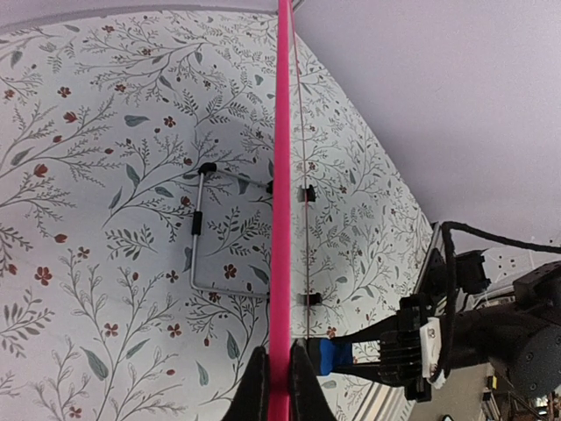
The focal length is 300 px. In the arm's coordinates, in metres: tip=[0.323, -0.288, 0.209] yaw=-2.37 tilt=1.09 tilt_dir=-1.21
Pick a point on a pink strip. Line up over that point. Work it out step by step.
Pink strip: pixel (279, 350)
Going straight down, the gripper lands at: (145, 348)
Gap right in the image ≈ -0.009 m (as if seen from straight overhead; perspective puts the point's pixel right of the landing spot)
Gap up in the image ≈ 0.003 m
Image right, in the arm's axes = (cos(yaw), sin(yaw)) = (cos(-2.37), sin(-2.37)) = (-0.717, -0.697)
Image up, in the arm's axes = (-sin(yaw), cos(yaw)) = (0.697, -0.717)
Move = gap right × image right + gap up × image up = -0.009 × (-0.717, -0.697) + 0.003 × (0.697, -0.717) = (0.009, 0.004) m
New position = tip + move = (0.323, -0.288) + (0.009, 0.004) = (0.332, -0.284) m
Length of the move = √(0.009² + 0.004²) = 0.010 m
Lined up to begin with (within 0.02 m)? 0.010 < 0.02, so yes
